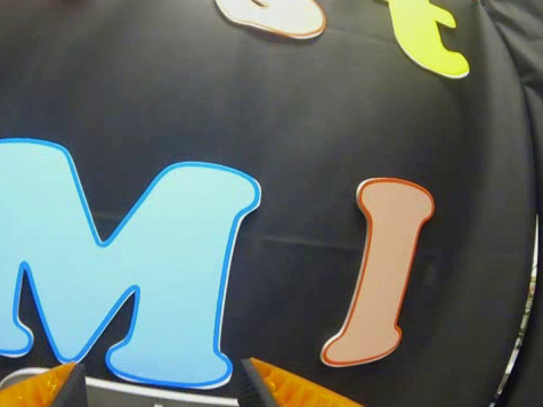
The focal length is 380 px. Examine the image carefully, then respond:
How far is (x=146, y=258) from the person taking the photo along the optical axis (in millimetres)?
362

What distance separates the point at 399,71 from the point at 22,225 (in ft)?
1.97

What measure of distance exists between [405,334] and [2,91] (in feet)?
2.25

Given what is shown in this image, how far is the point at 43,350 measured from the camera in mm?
320

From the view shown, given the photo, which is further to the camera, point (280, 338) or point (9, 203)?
point (280, 338)

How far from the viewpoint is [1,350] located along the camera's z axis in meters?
0.30

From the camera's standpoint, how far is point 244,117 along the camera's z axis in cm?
43.7

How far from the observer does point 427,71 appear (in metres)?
0.56

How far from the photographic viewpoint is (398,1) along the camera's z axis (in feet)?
1.91

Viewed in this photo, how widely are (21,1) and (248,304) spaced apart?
0.59m

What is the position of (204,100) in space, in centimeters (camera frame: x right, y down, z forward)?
(-7.6, -14.4, 42.6)

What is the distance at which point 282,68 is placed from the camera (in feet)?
1.54

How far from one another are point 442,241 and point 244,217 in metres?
0.32

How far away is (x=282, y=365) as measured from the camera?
0.42 meters

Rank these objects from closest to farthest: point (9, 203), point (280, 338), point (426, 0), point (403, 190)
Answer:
point (9, 203), point (280, 338), point (403, 190), point (426, 0)

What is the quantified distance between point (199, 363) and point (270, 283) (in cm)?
13.2

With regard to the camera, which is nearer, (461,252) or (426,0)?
(461,252)

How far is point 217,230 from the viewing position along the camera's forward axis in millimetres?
391

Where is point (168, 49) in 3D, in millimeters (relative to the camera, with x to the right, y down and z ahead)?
(-122, -232, 425)

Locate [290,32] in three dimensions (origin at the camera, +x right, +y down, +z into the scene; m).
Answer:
(0.045, -0.284, 0.488)

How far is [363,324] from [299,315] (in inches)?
4.12

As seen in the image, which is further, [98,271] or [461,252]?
[461,252]

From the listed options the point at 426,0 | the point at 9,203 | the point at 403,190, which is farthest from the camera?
the point at 426,0
